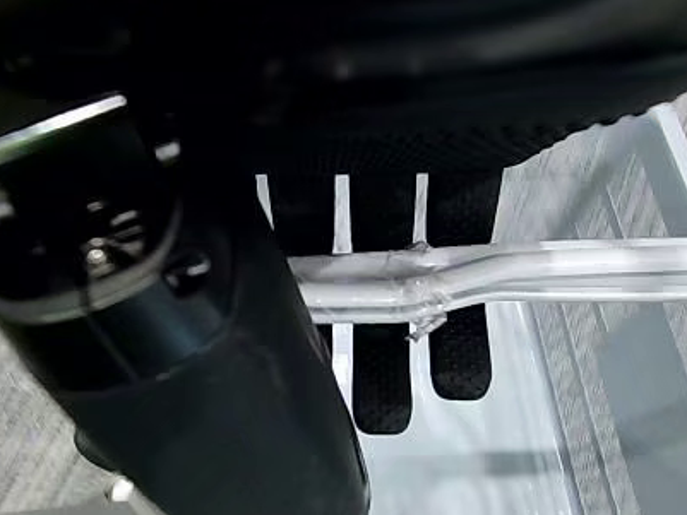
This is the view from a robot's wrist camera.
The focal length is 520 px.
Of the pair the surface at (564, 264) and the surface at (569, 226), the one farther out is the surface at (569, 226).
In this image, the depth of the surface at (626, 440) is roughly 32.8 centimetres.
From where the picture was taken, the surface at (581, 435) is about 37.4 centimetres away.
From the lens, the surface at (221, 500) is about 7.2 centimetres away.
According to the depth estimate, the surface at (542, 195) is 39.2 centimetres from the camera.
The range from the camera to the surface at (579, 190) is 35.1 centimetres.
